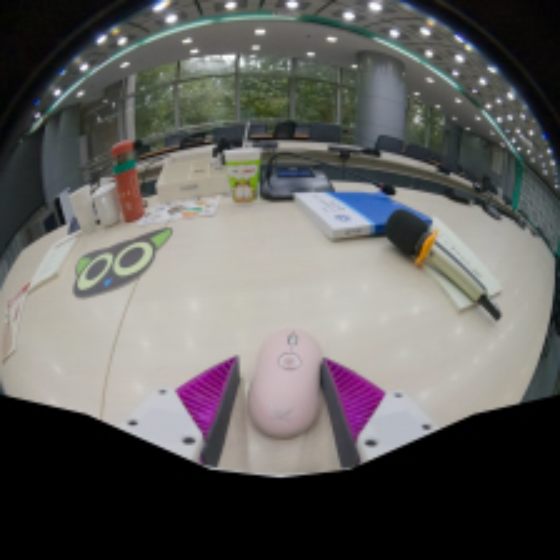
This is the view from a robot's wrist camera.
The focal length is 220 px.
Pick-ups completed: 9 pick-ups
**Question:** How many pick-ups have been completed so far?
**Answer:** 9 pick-ups

**Question:** What's the range from the camera to the spot at (426, 246) (metres)?
**Answer:** 0.289

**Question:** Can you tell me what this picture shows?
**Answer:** A gripper is reaching around a computer mouse on a pale table in a large meeting room, with a microphone, a book, a bottle, a cup and other items further back.

**Question:** distance between point (313, 386) and the spot at (426, 246) (metres)?
**Answer:** 0.284

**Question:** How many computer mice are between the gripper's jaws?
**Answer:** There is one computer mouse between the jaws.

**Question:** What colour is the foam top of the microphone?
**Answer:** The foam top is black.

**Question:** Quick one: depth of point (183, 166) (metres)?
**Answer:** 0.561

